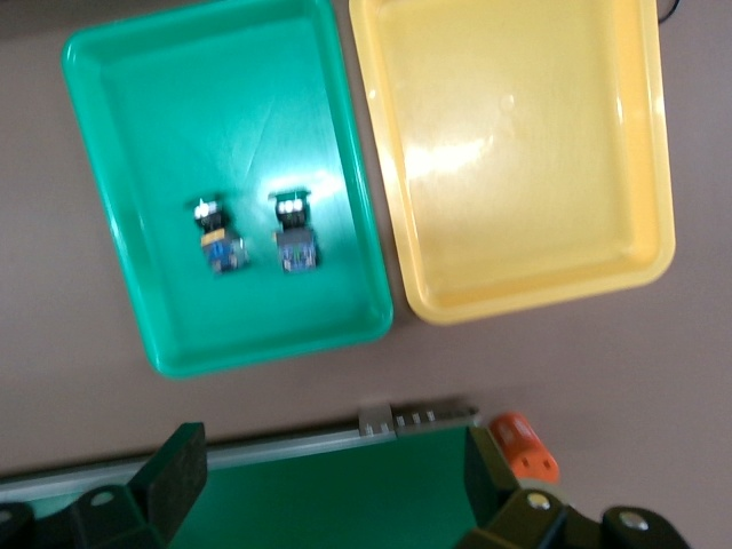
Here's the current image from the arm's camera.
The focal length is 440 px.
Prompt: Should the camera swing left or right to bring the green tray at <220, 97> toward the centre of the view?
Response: left

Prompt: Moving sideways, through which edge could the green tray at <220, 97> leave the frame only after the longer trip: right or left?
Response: right

